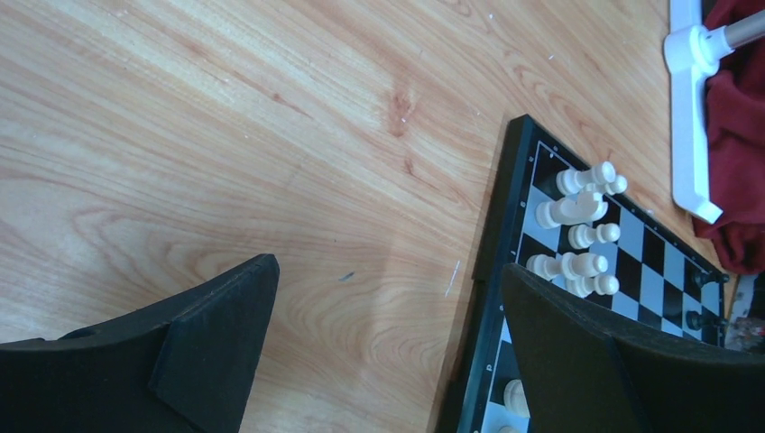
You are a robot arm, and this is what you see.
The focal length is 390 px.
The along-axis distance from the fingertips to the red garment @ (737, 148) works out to 0.215 meters.
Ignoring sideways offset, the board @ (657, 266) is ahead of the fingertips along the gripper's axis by 0.087 meters.
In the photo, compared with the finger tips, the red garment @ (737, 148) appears higher.
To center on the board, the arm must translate right.
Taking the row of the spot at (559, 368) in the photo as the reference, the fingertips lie above it.
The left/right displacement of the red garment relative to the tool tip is 0.331 meters to the right.
